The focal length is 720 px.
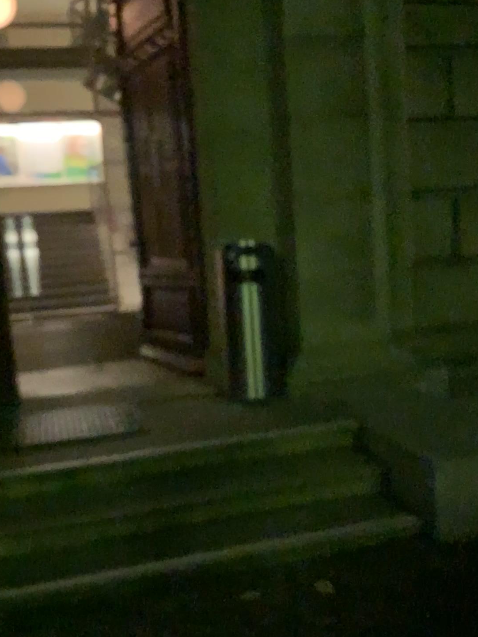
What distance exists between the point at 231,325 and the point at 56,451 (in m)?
1.37

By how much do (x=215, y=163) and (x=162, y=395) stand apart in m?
1.59

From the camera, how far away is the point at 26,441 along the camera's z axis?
4.03 metres

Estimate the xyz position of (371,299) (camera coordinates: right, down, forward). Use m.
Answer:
(0.91, -0.13, 4.94)

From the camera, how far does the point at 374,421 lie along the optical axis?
4.01 meters

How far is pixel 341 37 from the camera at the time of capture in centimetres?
468

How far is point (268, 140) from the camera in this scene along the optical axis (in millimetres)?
4941

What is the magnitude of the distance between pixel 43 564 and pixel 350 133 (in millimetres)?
3251

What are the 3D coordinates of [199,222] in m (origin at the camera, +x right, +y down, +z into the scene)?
(-0.28, -0.66, 4.94)

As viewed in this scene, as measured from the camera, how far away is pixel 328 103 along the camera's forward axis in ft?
15.4

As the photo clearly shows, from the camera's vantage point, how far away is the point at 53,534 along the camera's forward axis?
3.35 metres

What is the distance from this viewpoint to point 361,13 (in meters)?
4.71

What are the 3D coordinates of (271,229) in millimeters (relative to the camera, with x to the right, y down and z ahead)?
(227, -617, 4997)

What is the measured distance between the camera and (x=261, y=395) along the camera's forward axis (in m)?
4.61

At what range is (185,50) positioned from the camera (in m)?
4.78

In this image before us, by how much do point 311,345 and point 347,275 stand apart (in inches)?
21.1
